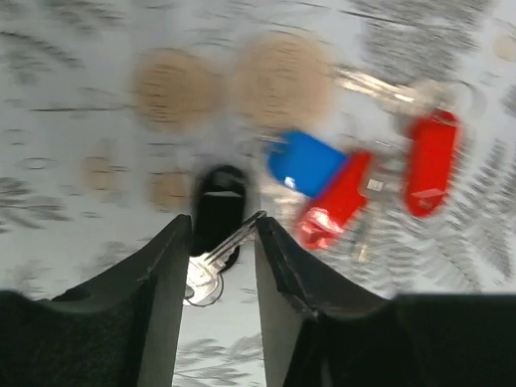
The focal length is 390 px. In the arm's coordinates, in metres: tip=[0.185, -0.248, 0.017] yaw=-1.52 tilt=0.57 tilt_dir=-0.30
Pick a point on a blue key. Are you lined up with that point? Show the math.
Blue key: pixel (306, 161)
Going straight down, the gripper lands at: (217, 219)
Gap right in the image ≈ 0.035 m
Gap up in the image ≈ 0.023 m
Image right, in the arm's axes = (cos(yaw), sin(yaw)) = (cos(-1.52), sin(-1.52)) = (0.051, -0.999)
Image up, in the arm's axes = (-sin(yaw), cos(yaw)) = (0.999, 0.051)
Move = gap right · image right + gap up · image up = 0.035 · (0.051, -0.999) + 0.023 · (0.999, 0.051) = (0.025, -0.034) m
Goal = tip + move = (0.185, -0.248) + (0.025, -0.034) = (0.210, -0.282) m
Distance to move = √(0.025² + (-0.034)²) = 0.042 m
Lined up (within 0.02 m)? 0.042 ≥ 0.02, so no
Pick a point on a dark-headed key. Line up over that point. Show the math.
Dark-headed key: pixel (220, 195)
Going straight down, the gripper lands at: (217, 219)
Gap right in the image ≈ 0.002 m
Gap up in the image ≈ 0.010 m
Image right, in the arm's axes = (cos(yaw), sin(yaw)) = (cos(-1.52), sin(-1.52)) = (0.051, -0.999)
Image up, in the arm's axes = (-sin(yaw), cos(yaw)) = (0.999, 0.051)
Move = gap right · image right + gap up · image up = 0.002 · (0.051, -0.999) + 0.010 · (0.999, 0.051) = (0.010, -0.001) m
Goal = tip + move = (0.185, -0.248) + (0.010, -0.001) = (0.195, -0.249) m
Distance to move = √(0.010² + (-0.001)²) = 0.010 m
Lined up to begin with (within 0.02 m)? 0.010 < 0.02, so yes
